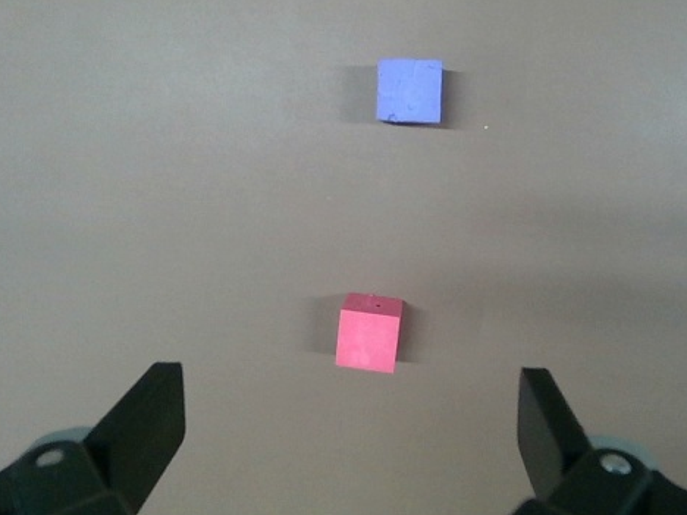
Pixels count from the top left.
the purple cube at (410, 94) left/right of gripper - Right
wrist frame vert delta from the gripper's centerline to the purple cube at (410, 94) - Up by 5 inches
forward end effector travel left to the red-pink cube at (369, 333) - 16 inches
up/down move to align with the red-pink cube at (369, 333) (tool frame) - Down by 5 inches
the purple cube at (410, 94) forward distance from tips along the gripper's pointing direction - 16 inches
